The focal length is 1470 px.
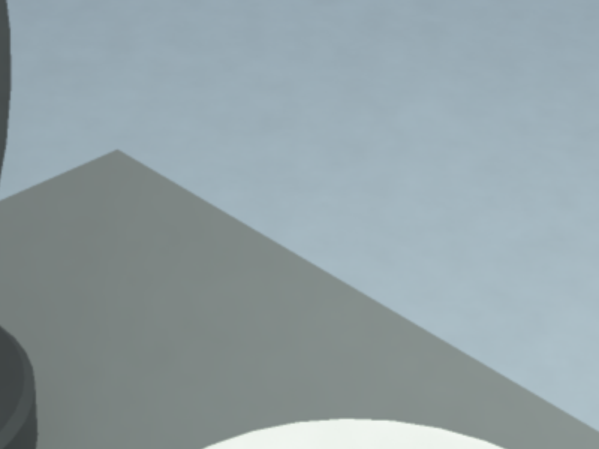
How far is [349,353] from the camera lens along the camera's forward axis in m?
0.679

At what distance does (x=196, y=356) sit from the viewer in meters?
0.671

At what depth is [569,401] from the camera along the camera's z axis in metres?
1.939

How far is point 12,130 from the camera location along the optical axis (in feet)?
8.029

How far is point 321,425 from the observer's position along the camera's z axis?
60.1 cm

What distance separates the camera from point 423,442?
59.9 centimetres

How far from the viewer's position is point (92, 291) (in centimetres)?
70.9
